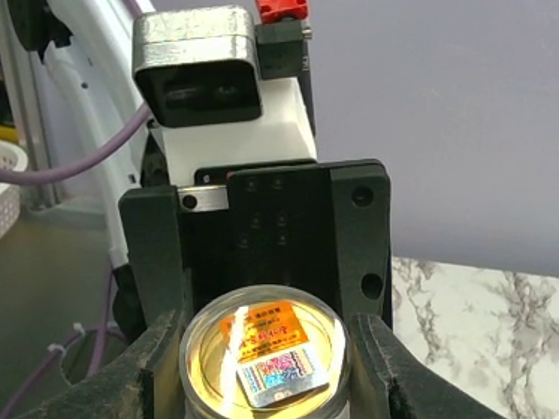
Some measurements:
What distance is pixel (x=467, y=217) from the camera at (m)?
0.775
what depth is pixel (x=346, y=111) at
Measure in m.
0.724
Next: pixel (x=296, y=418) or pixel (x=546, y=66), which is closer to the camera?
pixel (x=296, y=418)
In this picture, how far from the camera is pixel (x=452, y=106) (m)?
0.703
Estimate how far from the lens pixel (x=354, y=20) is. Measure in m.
0.669
